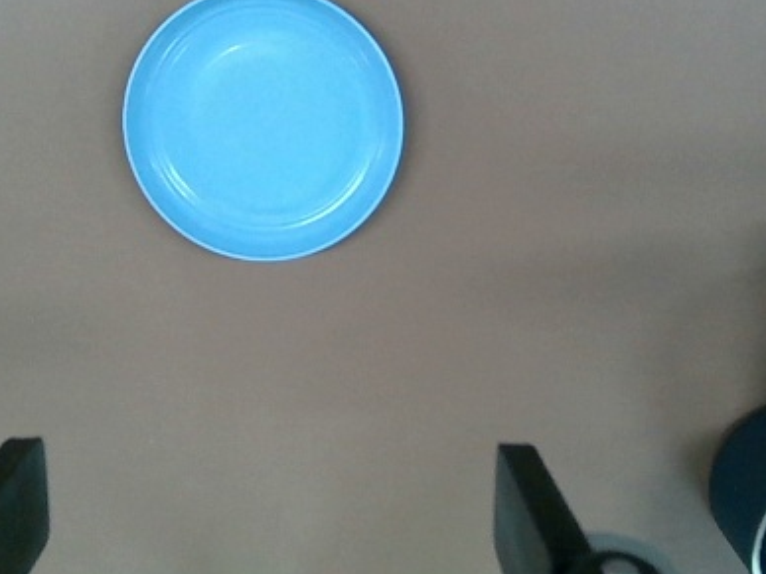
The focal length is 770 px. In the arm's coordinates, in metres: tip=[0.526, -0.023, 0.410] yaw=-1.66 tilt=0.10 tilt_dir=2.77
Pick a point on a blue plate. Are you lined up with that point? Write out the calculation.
Blue plate: at (265, 107)
Where the gripper would land: (323, 150)
Error right in the image: about -0.042 m
Error up in the image: about 0.031 m
Image right, in the arm's axes = (cos(yaw), sin(yaw)) = (cos(-1.66), sin(-1.66)) = (-0.089, -0.996)
Image up, in the arm's axes = (-sin(yaw), cos(yaw)) = (0.996, -0.089)
Move = error right * image right + error up * image up = -0.042 * (-0.089, -0.996) + 0.031 * (0.996, -0.089) = (0.035, 0.039) m
New position = tip + move = (0.526, -0.023) + (0.035, 0.039) = (0.561, 0.016) m
Length of the move = sqrt(0.035^2 + 0.039^2) = 0.052 m
Lined up (within 0.02 m)? 0.052 >= 0.02, so no
